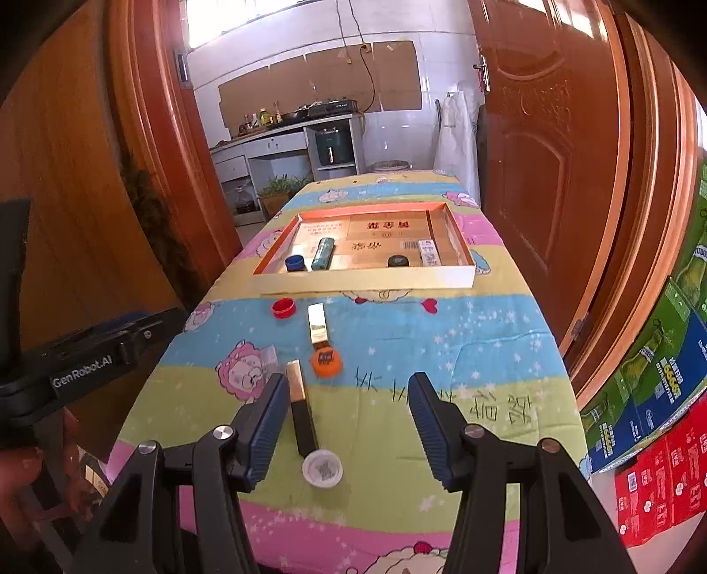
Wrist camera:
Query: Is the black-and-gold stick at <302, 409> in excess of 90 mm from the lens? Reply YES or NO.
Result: YES.
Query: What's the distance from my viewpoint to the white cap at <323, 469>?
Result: Approx. 184 mm.
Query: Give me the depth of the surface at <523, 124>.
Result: Approx. 596 mm.
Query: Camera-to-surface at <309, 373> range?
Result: Approx. 265 mm.
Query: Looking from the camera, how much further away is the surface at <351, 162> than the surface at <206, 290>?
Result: Approx. 1319 mm.
